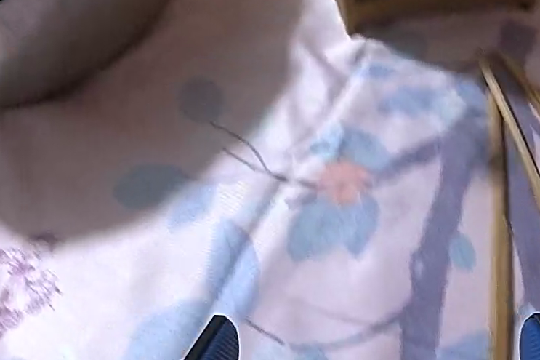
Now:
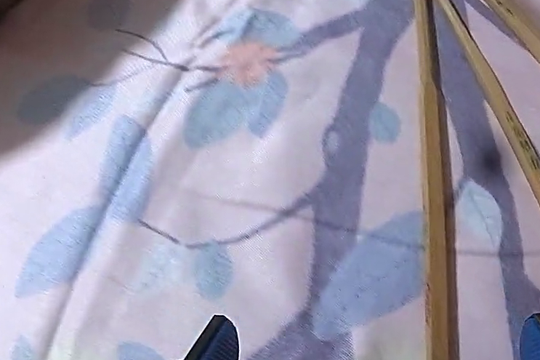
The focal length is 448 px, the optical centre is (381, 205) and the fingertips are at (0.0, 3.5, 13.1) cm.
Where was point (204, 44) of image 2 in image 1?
[301, 157]
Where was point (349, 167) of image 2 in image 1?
[431, 291]
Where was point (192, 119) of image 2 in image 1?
[294, 233]
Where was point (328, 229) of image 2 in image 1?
[412, 344]
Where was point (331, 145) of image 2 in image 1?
[417, 271]
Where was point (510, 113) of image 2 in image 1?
out of view
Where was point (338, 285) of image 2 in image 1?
out of view
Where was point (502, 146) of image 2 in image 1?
out of view
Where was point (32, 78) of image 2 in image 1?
[127, 159]
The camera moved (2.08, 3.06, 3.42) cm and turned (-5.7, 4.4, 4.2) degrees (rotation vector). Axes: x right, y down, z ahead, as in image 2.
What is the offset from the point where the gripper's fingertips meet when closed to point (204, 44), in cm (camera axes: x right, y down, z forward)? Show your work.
Match in image 1: (301, 157)
Lens distortion: too large to triangulate
Depth by eye: about 18.6 cm
Right of the camera: about -8.1 cm
Down from the camera: about -7.4 cm
From the fingertips = (right, down, depth) - fingertips = (-8.1, -7.4, 18.6) - (0.0, 3.5, 13.1) = (-8.1, -10.9, 5.5) cm
Would the fingertips close on that exact spot? no
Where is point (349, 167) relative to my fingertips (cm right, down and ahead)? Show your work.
Match in image 1: (431, 291)
Lens distortion: small
With the camera's turn undone = (431, 291) rotated by (5.7, -4.4, -4.2) degrees = (400, 243)
Disparity in y = 243 - 167 = 76 px
Pixels from centre = 243 - 205 = 38 px
Depth = (focal length * move down - pixels from centre * move ahead) / disparity = (448 * 3.06 - 38 * 3.42) / 76 = (1370.88 - 129.96) / 76 = 1240.92 / 76 = 16.3 cm
Right of the camera = (x - centre x) * depth / focal length = (349 - 381) * 16.3 / 448 = -1.2 cm
Down from the camera = (y - centre y) * depth / focal length = (167 - 205) * 16.3 / 448 = -1.4 cm
From the fingertips = (right, down, depth) - fingertips = (-1.2, -1.4, 16.3) - (0.0, 3.5, 13.1) = (-1.2, -4.9, 3.2) cm
Would the fingertips close on that exact spot? no
